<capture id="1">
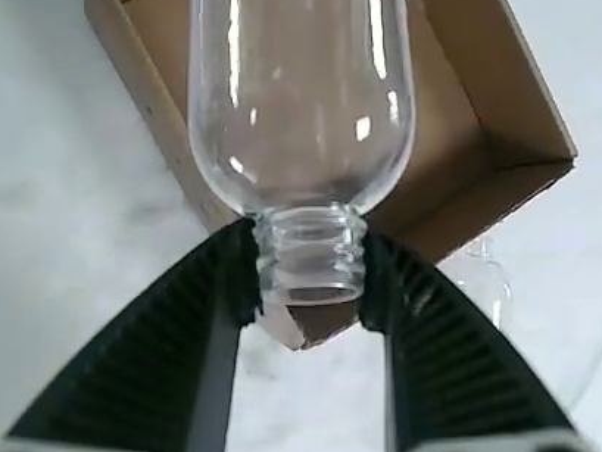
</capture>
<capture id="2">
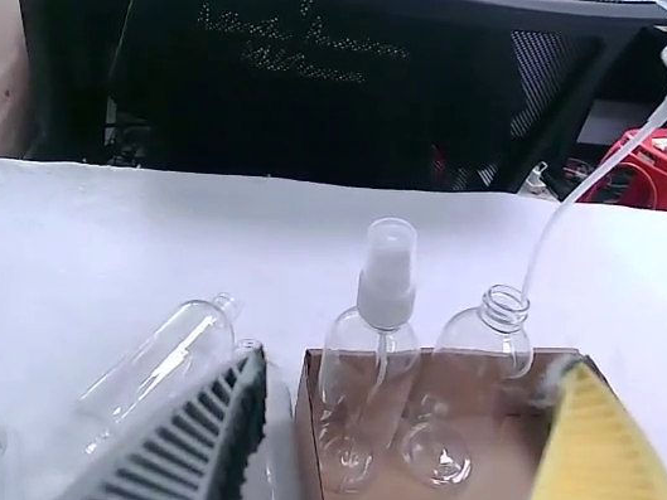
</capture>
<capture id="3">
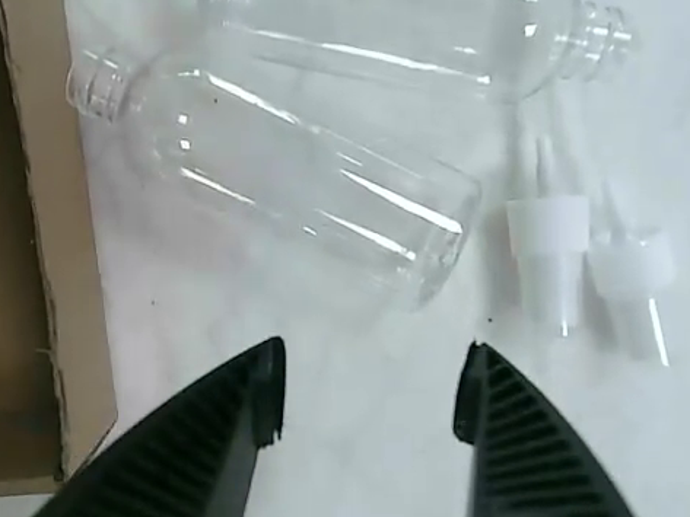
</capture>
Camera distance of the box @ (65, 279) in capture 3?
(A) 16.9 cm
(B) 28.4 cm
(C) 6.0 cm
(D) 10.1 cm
A
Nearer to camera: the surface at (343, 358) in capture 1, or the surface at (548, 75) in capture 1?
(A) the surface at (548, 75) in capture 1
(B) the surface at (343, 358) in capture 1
B
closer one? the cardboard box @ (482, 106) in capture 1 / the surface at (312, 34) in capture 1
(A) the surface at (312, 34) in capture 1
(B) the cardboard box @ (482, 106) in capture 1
A
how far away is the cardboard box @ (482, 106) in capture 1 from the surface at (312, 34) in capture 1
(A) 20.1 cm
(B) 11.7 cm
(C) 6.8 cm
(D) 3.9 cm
A
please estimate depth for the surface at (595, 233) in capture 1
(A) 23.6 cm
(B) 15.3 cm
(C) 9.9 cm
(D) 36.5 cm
D
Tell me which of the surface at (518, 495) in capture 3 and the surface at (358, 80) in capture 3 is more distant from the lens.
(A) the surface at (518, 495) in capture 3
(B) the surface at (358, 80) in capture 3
B
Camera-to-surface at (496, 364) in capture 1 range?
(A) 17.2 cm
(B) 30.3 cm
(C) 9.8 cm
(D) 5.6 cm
C
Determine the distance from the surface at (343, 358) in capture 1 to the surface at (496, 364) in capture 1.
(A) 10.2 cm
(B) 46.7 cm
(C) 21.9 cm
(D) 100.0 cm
C
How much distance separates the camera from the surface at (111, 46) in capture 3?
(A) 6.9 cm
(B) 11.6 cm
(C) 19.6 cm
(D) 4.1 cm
C
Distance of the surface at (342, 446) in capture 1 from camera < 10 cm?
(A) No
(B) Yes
A
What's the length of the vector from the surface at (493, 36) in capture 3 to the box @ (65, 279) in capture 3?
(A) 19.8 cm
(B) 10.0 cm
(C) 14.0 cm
C
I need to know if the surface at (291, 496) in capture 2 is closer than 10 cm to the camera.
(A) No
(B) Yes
A
